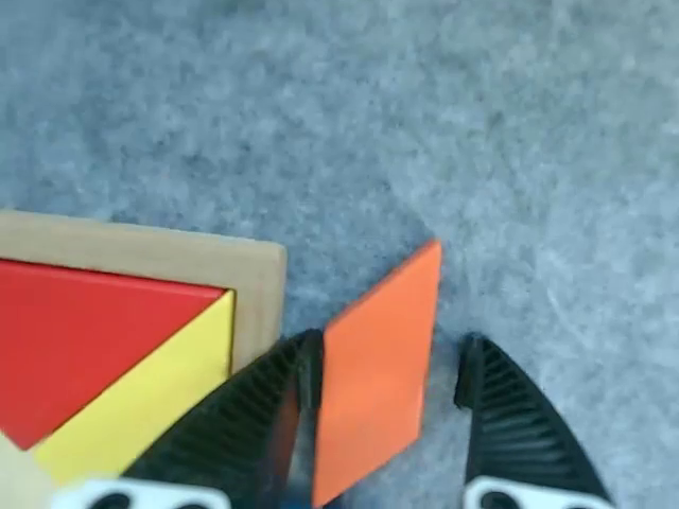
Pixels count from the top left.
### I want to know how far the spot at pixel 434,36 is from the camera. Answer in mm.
106 mm

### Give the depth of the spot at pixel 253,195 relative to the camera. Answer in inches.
4.5 in

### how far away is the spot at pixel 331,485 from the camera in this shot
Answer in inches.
4.8 in

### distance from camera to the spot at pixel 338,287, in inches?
4.6 in

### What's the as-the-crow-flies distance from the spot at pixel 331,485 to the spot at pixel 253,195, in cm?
7.6 cm

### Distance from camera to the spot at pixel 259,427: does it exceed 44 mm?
yes

